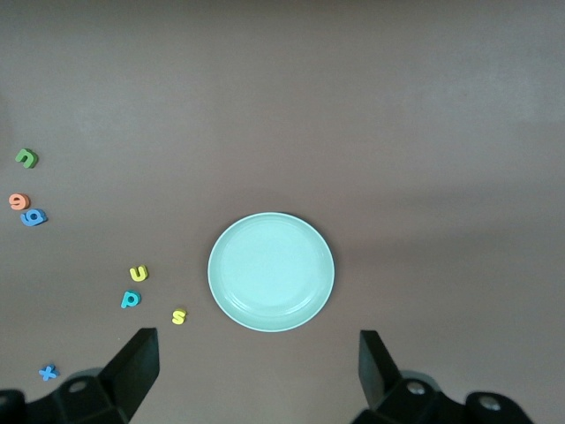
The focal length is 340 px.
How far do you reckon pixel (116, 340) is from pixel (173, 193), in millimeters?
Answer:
282 millimeters
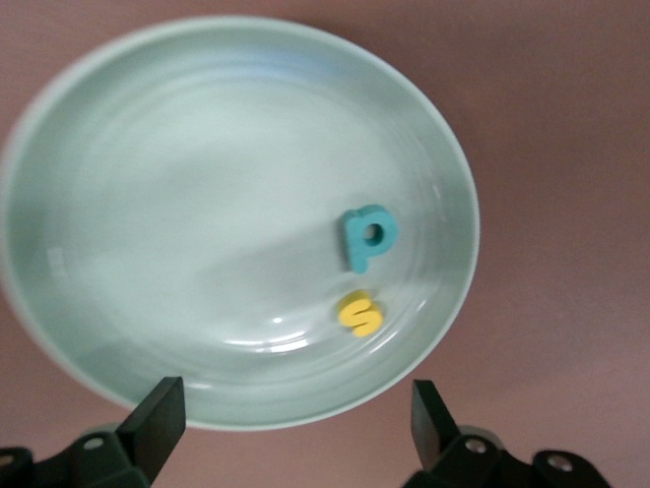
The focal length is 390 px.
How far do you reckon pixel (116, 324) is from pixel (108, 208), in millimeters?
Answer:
61 millimeters
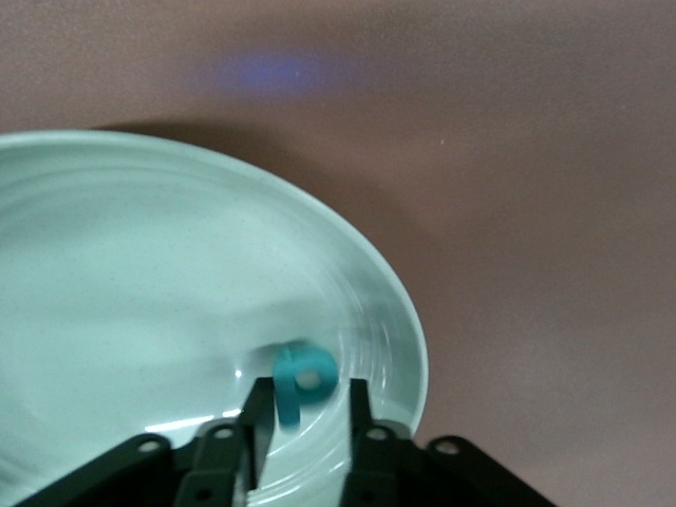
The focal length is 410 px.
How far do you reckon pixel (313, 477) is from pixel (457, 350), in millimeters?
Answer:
87 millimeters
